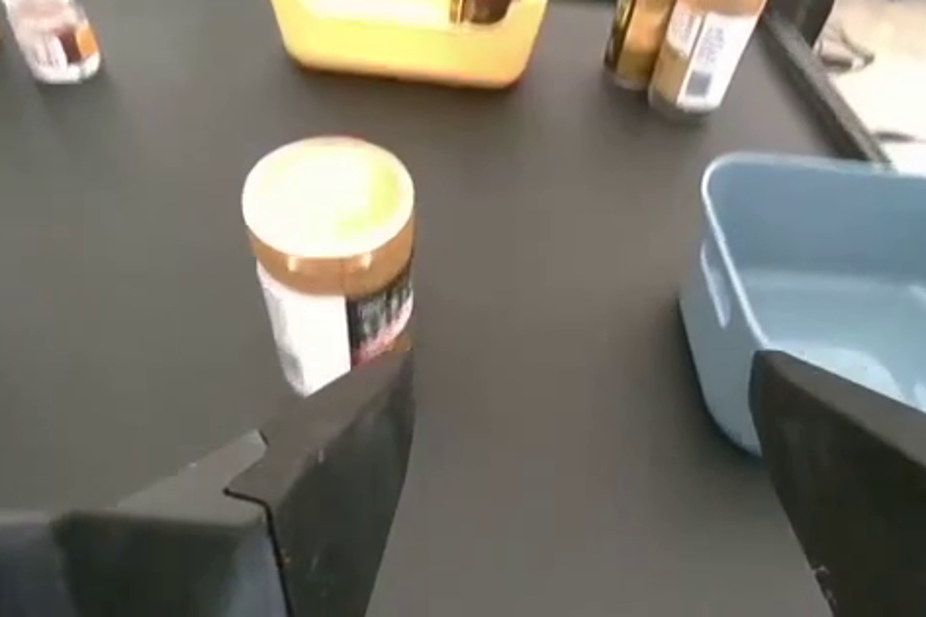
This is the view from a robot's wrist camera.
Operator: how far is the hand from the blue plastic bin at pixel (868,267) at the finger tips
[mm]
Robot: 342 mm
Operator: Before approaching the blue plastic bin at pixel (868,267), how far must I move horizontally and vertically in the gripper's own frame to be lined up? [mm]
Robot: 199 mm right, 80 mm down
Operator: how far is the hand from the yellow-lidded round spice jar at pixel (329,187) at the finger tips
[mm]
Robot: 148 mm
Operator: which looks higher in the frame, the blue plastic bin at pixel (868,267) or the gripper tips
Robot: the blue plastic bin at pixel (868,267)
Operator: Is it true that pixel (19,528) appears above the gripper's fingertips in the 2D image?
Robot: no
